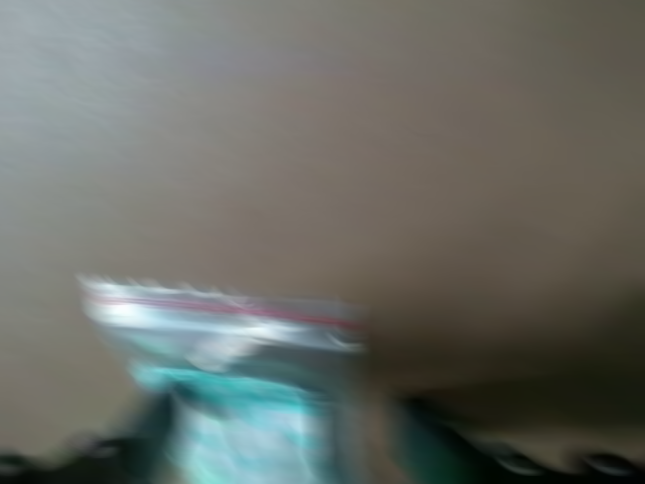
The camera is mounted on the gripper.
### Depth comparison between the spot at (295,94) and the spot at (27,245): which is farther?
Of the pair the spot at (295,94) and the spot at (27,245), the one farther out is the spot at (27,245).

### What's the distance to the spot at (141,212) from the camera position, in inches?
The spot at (141,212) has a depth from the camera of 4.7in.

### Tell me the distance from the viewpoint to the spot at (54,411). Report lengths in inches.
The camera sees the spot at (54,411) at a depth of 7.9in.

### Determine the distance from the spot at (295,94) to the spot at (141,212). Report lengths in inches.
The vector from the spot at (295,94) to the spot at (141,212) has a length of 2.3in.

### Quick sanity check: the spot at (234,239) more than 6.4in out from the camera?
no

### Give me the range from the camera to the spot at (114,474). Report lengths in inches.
Relative to the camera, the spot at (114,474) sits at a depth of 3.4in.

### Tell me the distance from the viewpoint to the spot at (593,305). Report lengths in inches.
The spot at (593,305) lies at roughly 4.1in from the camera.

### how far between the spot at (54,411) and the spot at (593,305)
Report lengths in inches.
Between the spot at (54,411) and the spot at (593,305), the distance is 8.8in.

